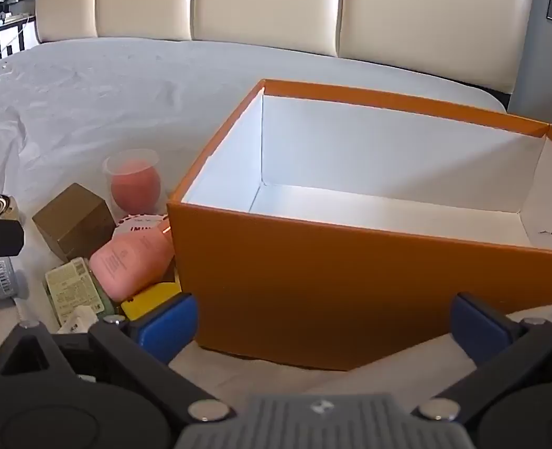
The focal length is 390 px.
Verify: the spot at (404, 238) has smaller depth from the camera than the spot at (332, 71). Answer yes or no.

Yes

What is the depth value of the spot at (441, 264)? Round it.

19 centimetres

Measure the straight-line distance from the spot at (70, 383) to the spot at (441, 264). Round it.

17 centimetres

